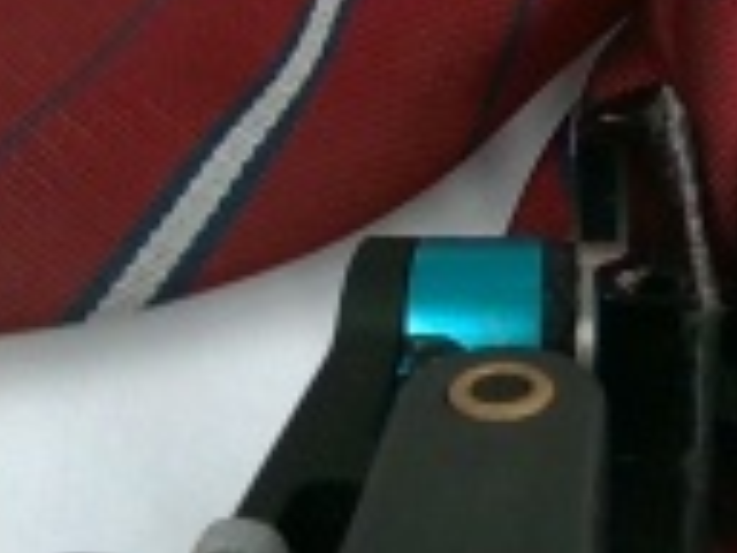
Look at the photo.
For this image, is the camera closer to the spot at (503, 509) or not, when compared with the spot at (198, 290)?
A. Yes B. No
A
Find out if the spot at (411, 279) is farther than 38 mm from the camera
A. No B. Yes
B
Give the 3D distance separating the spot at (152, 377) and the spot at (198, 290).
9 mm.
Estimate the camera's range to the spot at (388, 66).
A. 56 mm B. 106 mm
B
What depth does the camera see the spot at (118, 550) at?
A. 124 mm B. 195 mm
A
Estimate how far the spot at (503, 509) lies from the spot at (118, 550) in the physical scene.
A. 134 mm B. 258 mm C. 70 mm
C
How much distance separates the camera from the spot at (112, 192)?
A. 74 mm B. 129 mm C. 42 mm D. 225 mm
B
Tell me the distance from the viewpoint to the spot at (152, 377).
A. 71 mm B. 126 mm
B
